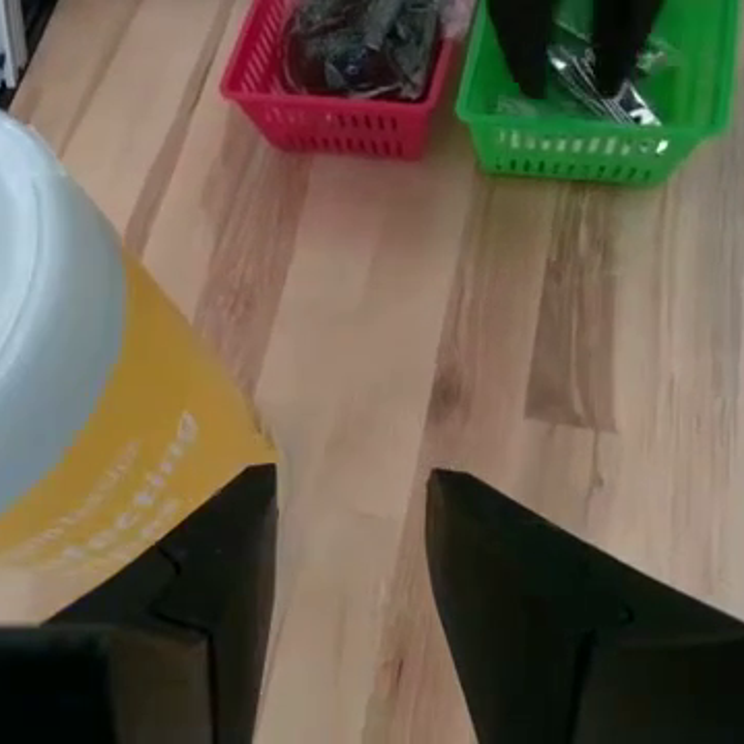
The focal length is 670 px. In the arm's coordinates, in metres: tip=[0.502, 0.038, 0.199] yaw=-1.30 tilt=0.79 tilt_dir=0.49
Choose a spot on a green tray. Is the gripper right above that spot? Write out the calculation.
Green tray: pixel (538, 143)
Where the gripper would land: (409, 601)
Error right in the picture ≈ 0.077 m
Error up in the picture ≈ 0.205 m
Picture right, in the arm's axes = (cos(yaw), sin(yaw)) = (cos(-1.30), sin(-1.30)) = (0.267, -0.964)
Picture up, in the arm's axes = (-sin(yaw), cos(yaw)) = (0.964, 0.267)
Move = error right × picture right + error up × picture up = 0.077 × (0.267, -0.964) + 0.205 × (0.964, 0.267) = (0.218, -0.019) m
New position = tip + move = (0.502, 0.038) + (0.218, -0.019) = (0.720, 0.019) m
Length of the move = √(0.218² + (-0.019)²) = 0.219 m
Lined up (within 0.02 m)? 0.219 ≥ 0.02, so no
